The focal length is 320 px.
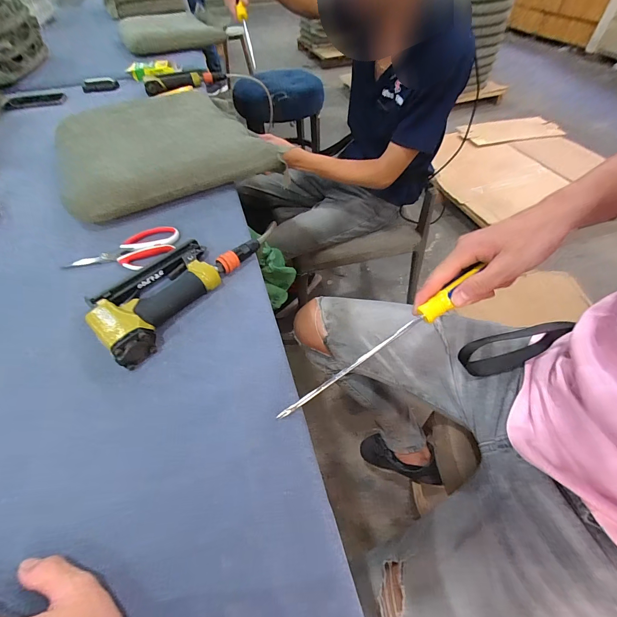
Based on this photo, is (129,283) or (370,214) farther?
(370,214)

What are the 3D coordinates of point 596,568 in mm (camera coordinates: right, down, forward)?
(284, 256, 316)

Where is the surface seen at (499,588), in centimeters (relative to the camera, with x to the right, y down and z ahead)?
(20.4, 29.9, 34.2)

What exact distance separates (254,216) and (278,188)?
134mm

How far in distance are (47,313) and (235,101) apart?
137.2 cm

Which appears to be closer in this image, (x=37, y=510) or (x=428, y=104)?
(x=37, y=510)

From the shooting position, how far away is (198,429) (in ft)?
1.16

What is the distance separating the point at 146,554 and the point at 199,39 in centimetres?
185.4

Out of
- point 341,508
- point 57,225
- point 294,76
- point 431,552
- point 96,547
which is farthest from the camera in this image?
point 294,76

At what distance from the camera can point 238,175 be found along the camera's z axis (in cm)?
62.2

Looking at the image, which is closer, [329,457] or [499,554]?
[499,554]

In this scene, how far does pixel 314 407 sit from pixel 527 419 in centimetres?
79.4

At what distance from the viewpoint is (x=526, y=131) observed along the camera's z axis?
1948 millimetres

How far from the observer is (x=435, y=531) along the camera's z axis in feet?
1.37

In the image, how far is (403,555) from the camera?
41.9 cm

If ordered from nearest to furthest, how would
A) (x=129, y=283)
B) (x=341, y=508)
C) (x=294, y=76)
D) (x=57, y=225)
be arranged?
1. (x=129, y=283)
2. (x=57, y=225)
3. (x=341, y=508)
4. (x=294, y=76)

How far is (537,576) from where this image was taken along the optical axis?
330 millimetres

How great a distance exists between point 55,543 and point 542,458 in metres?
0.49

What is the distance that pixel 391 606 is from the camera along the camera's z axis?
1.270 ft

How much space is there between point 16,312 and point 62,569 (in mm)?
373

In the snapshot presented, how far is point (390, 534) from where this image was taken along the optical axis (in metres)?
0.88

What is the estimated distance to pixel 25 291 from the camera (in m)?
0.49

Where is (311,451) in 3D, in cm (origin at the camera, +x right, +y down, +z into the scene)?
(0.3, 14.9, 33.5)
